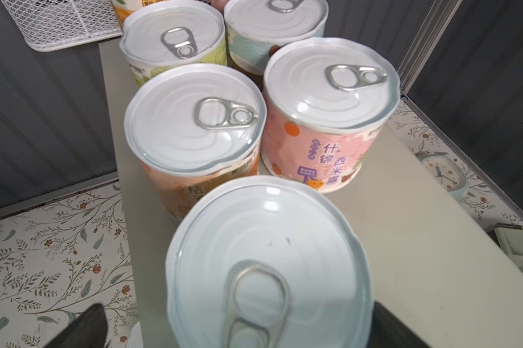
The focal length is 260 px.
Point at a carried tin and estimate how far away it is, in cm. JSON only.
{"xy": [175, 31], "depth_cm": 18.3}
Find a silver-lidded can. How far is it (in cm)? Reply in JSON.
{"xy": [276, 14], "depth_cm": 18.9}
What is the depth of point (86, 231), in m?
0.548
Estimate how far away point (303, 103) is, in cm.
14.2
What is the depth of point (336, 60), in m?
0.160
